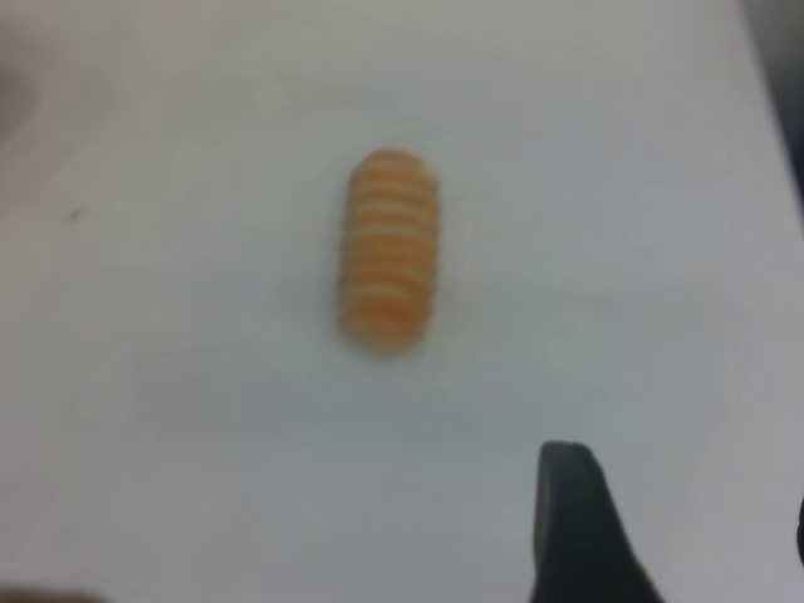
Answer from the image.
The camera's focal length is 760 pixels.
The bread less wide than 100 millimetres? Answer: Yep.
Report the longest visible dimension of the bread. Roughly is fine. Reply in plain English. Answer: Around 140 millimetres, longest side.
